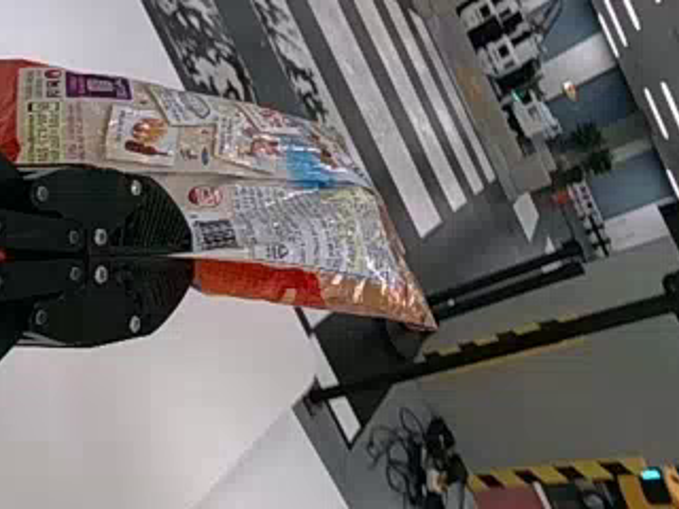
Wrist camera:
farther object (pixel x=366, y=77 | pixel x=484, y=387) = pixel x=366, y=77
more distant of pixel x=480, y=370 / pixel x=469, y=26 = pixel x=469, y=26
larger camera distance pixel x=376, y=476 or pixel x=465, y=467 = pixel x=465, y=467
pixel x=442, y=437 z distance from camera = 2.1 m
